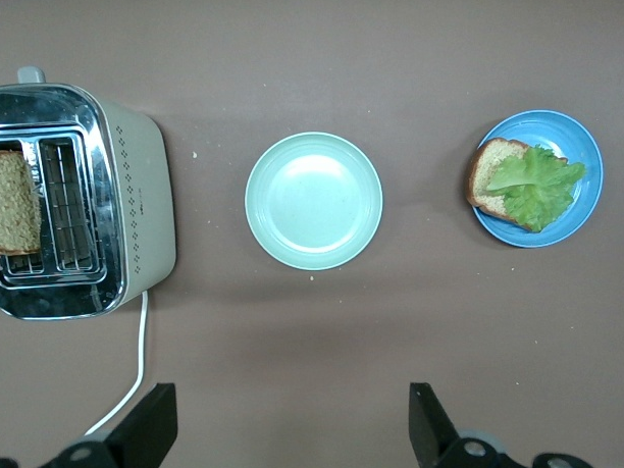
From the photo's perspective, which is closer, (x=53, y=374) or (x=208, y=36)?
(x=208, y=36)

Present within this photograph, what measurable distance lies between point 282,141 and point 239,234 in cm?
15.3

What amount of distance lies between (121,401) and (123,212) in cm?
36.8

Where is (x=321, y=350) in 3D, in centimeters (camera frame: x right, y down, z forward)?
(1.6, 18.4, 62.2)

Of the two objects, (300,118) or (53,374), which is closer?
(300,118)

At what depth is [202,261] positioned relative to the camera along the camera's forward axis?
605mm

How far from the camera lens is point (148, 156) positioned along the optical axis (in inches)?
19.97

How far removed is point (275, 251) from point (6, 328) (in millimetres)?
443

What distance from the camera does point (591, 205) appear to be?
0.565 meters

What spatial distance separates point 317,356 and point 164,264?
272mm

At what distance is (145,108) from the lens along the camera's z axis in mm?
576

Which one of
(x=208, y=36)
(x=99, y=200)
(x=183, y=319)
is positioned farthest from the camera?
(x=183, y=319)

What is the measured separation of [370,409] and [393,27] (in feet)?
1.917

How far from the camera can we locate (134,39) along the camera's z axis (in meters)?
0.564

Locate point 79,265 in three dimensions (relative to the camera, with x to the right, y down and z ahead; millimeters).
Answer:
(-251, 34, 427)

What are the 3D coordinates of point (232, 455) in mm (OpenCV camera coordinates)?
(-131, 367, 647)

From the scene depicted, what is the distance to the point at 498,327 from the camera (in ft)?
2.021

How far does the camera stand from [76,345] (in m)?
0.622

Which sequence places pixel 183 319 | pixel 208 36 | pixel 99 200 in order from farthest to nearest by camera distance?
1. pixel 183 319
2. pixel 208 36
3. pixel 99 200

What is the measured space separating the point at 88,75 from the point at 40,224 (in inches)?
10.45

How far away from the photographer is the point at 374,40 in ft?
1.844

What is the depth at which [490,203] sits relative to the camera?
1.807ft

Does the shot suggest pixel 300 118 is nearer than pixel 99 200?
No
